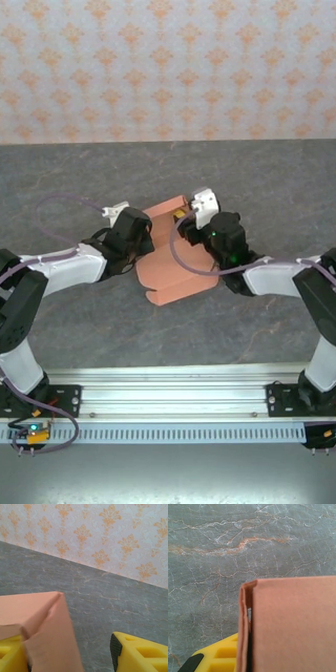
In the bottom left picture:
<question>The box located at x=48, y=640 on the left side of the tool? (Y/N)</question>
<answer>Y</answer>
<question>Distance of the box located at x=48, y=640 from the lens?</question>
<answer>6.5 cm</answer>
